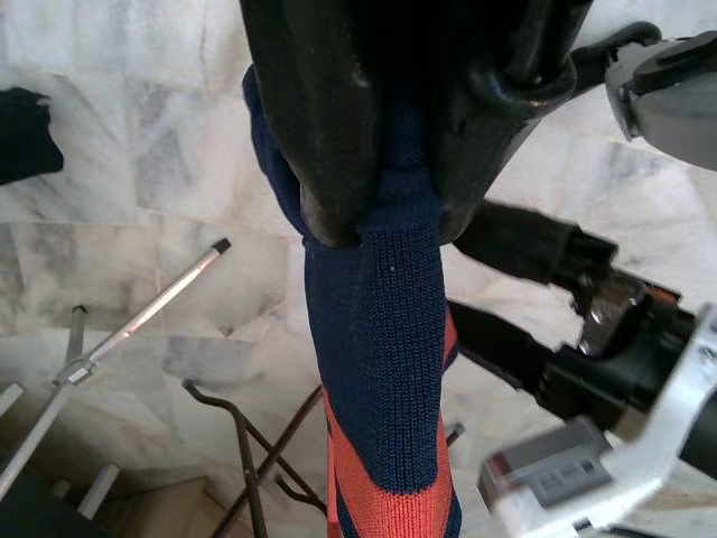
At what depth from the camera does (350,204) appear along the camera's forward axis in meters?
0.070

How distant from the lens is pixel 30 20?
0.737 metres

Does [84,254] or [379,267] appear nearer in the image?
[379,267]

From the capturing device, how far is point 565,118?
73.1 cm

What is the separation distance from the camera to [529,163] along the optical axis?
30.51 inches

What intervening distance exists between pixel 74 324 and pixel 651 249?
3.938 ft

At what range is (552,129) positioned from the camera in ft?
2.434

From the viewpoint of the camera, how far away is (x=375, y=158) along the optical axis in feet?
0.210

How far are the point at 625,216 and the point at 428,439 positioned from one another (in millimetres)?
895

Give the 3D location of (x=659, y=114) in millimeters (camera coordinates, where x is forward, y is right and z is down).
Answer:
(376, 259, -140)

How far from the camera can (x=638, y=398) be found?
157mm

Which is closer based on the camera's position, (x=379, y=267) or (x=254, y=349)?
(x=379, y=267)

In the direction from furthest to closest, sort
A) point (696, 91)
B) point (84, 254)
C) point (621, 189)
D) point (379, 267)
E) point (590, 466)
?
1. point (84, 254)
2. point (621, 189)
3. point (696, 91)
4. point (590, 466)
5. point (379, 267)

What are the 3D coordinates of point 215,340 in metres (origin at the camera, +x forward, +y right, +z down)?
(1.046, -0.333, 0.146)

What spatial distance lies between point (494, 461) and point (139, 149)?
0.879 metres

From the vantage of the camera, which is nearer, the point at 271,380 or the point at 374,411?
the point at 374,411

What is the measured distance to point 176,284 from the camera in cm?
84.8

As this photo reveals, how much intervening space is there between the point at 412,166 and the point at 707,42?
0.459 metres

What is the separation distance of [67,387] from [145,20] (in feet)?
2.046

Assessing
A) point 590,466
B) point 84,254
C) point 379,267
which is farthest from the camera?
point 84,254

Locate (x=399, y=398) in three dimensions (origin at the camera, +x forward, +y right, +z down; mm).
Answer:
(71, 7, 19)

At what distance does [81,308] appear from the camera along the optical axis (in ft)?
3.362

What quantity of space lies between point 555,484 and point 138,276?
1001 mm
